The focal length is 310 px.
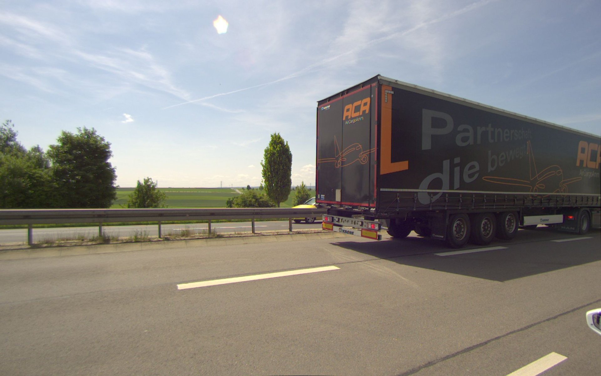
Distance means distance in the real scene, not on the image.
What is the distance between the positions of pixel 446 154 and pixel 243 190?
40.5m

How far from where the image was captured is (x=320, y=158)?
9037 mm

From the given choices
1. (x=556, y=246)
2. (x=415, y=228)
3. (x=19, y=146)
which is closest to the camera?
(x=556, y=246)

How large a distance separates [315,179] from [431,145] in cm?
328

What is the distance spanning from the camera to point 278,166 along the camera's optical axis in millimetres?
27894

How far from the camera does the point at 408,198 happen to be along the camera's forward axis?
24.4ft

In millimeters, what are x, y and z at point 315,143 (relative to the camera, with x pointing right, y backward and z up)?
(354, -8608, 1238)

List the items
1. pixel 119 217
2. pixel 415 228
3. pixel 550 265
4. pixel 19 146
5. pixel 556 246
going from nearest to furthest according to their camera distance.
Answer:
1. pixel 550 265
2. pixel 119 217
3. pixel 556 246
4. pixel 415 228
5. pixel 19 146

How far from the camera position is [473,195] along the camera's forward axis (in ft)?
28.7

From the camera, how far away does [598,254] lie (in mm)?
7832

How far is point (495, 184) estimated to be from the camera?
9.23 meters

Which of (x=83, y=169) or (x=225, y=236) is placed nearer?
(x=225, y=236)

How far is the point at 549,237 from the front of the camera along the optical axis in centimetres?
1058

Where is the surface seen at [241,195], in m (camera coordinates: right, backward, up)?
(-8.88, -44.84, -0.76)

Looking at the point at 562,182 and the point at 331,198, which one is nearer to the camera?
the point at 331,198

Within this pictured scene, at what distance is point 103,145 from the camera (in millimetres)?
35074

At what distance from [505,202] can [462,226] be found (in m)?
2.11

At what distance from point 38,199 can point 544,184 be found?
1495 inches

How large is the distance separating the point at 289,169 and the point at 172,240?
21591mm

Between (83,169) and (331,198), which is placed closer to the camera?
(331,198)

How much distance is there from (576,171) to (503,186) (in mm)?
5463

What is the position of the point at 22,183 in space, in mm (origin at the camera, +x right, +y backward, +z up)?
(-25001, -27476, 569)

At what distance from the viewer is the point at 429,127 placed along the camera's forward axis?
7.75m
